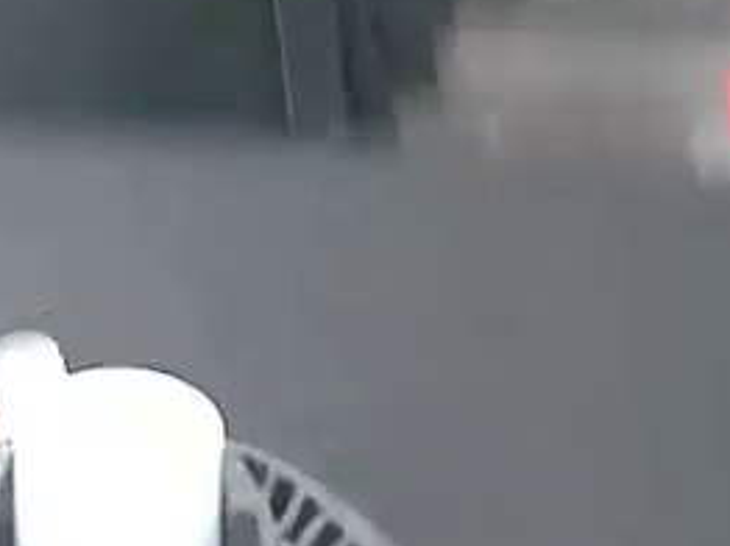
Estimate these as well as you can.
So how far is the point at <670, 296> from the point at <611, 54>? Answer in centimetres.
101.4 cm.
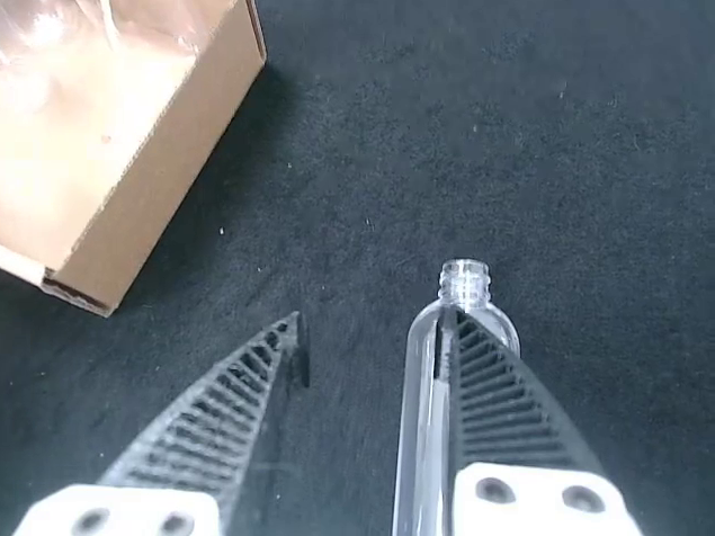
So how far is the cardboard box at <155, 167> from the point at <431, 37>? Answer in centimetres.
15.9 cm.
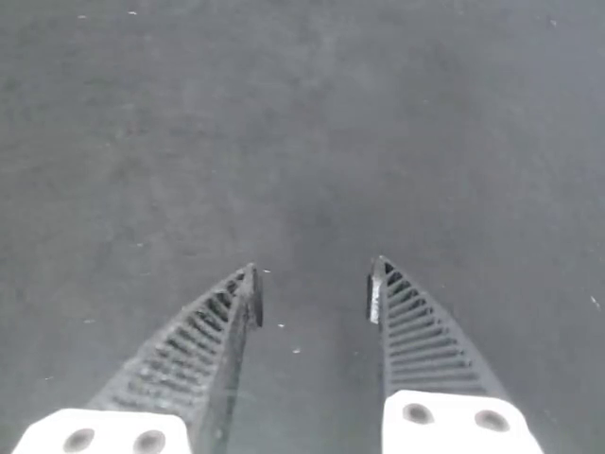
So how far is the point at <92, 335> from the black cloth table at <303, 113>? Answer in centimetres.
12.1 cm.
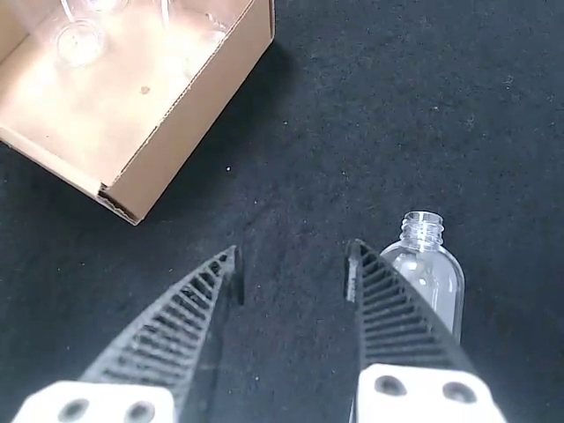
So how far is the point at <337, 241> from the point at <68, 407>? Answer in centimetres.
16.6 cm.
